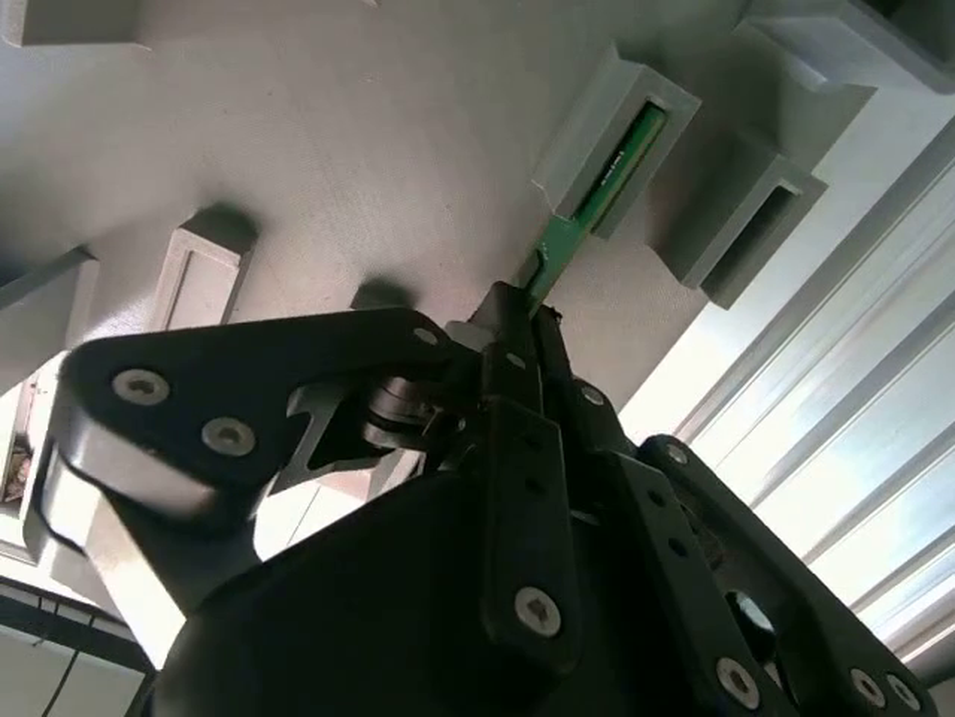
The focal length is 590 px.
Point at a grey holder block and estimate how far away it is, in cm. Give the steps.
Position in the image: (621, 85)
Opposite edges: (569, 217), (657, 72)
Size in pixels = sqrt((657 - 569)^2 + (217 - 72)^2) = 170 px
Actual size: about 3.4 cm
Depth = focal length * actual size / size in pixels = 590 * 3.4 / 170 = 11.8 cm
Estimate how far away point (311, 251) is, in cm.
16.2
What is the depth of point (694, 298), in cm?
16.8
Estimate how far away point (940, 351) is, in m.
0.183
